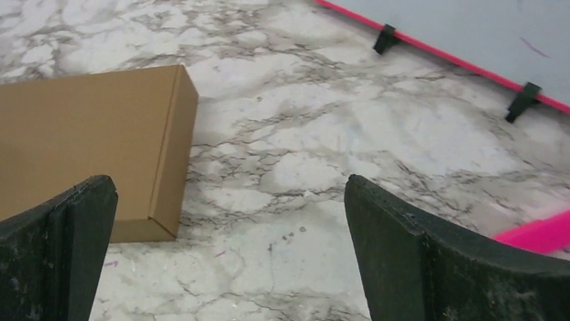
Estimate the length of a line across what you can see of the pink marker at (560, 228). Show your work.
True span ≈ 2.5 cm
Endpoints: (556, 216), (567, 246)
Span in the image = √((567 - 556)² + (246 - 216)²) = 32 px
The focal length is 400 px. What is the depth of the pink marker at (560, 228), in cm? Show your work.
Depth = focal length · true span / span in the image = 400 · 2.5 / 32 = 31.2 cm
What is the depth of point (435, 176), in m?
0.380
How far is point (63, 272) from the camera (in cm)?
10.6
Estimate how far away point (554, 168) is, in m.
0.358
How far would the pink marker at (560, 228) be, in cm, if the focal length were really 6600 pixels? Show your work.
Depth = focal length · true span / span in the image = 6600 · 2.5 / 32 = 515.6 cm
